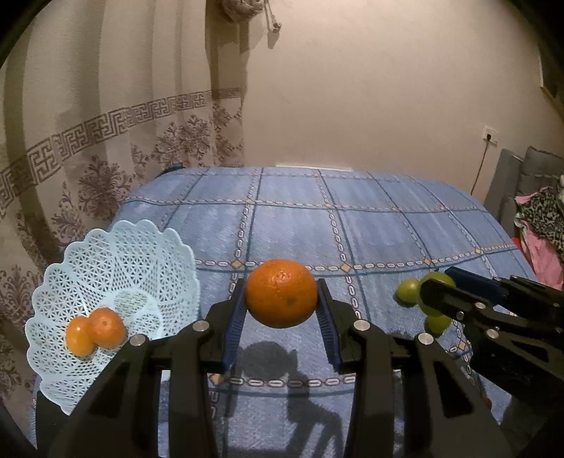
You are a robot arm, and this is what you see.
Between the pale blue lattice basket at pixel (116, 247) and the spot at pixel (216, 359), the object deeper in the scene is the pale blue lattice basket at pixel (116, 247).
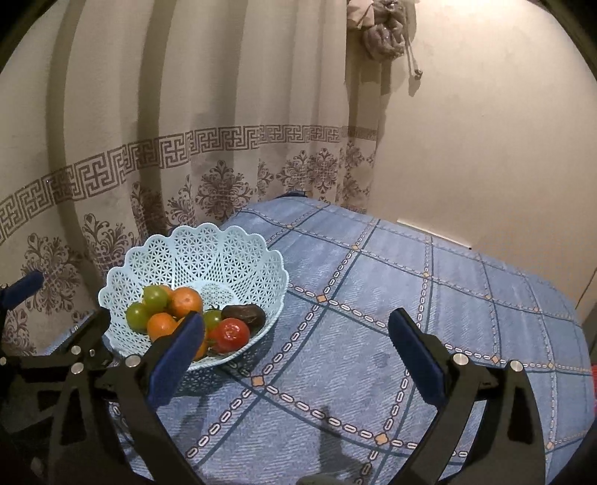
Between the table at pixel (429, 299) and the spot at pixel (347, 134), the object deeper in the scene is the spot at pixel (347, 134).
